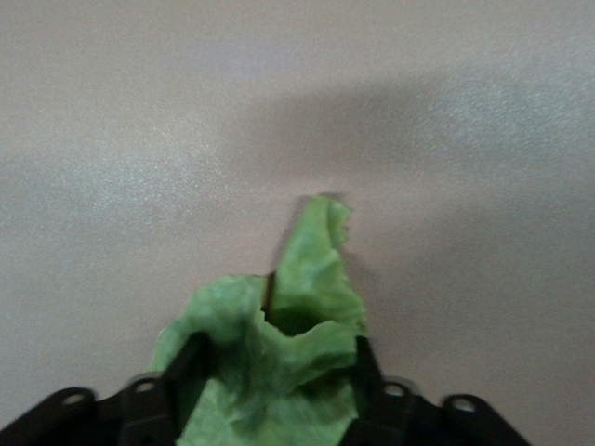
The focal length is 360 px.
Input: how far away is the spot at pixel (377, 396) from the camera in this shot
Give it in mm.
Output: 111
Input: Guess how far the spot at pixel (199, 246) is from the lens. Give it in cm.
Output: 14.6
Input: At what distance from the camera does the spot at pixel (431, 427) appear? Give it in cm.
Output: 10.3
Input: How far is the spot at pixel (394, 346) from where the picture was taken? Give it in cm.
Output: 15.3
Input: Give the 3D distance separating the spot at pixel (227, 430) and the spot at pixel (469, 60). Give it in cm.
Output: 16.6
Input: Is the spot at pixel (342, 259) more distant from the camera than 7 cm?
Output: yep
